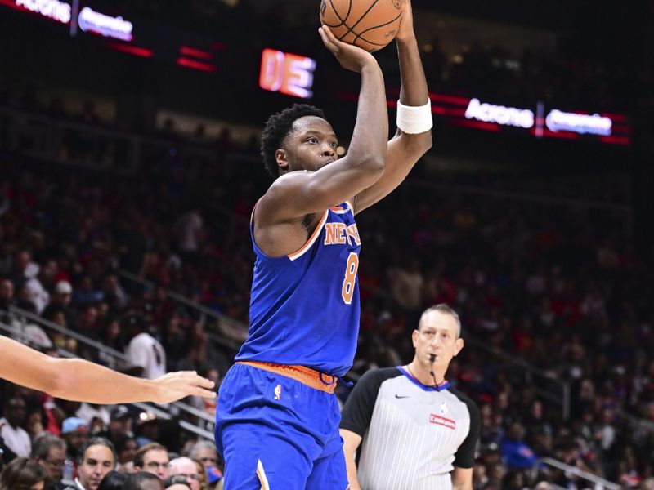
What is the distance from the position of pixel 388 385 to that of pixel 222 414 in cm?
345

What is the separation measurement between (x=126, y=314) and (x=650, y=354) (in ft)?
54.5

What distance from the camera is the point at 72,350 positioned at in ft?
70.7

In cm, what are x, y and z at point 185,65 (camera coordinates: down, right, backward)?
(-295, -233, -3437)

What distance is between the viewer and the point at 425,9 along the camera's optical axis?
49.3 meters

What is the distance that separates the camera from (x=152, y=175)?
113 feet

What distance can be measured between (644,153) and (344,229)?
35.9 metres

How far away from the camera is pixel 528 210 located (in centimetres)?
4400

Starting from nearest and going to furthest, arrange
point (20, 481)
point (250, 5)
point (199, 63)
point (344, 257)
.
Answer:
point (344, 257)
point (20, 481)
point (199, 63)
point (250, 5)

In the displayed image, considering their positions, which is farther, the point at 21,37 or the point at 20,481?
the point at 21,37

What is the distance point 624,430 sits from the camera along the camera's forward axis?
1246 inches

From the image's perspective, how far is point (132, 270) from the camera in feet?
90.0

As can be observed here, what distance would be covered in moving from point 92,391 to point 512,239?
36.7 metres

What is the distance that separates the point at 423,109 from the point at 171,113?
34253 mm

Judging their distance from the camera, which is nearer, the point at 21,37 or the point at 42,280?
the point at 42,280

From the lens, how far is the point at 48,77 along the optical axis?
4022 cm

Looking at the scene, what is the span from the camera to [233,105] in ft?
145

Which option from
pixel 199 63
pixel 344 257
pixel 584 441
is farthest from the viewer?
pixel 199 63

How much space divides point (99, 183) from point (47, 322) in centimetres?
1145

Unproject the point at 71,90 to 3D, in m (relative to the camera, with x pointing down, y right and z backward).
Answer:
(-3.04, -5.01, -40.94)

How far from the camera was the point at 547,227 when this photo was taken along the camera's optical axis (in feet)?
140

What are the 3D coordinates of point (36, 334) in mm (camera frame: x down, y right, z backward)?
(899, -2919, -20984)

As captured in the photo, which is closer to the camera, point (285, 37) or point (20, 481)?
point (20, 481)
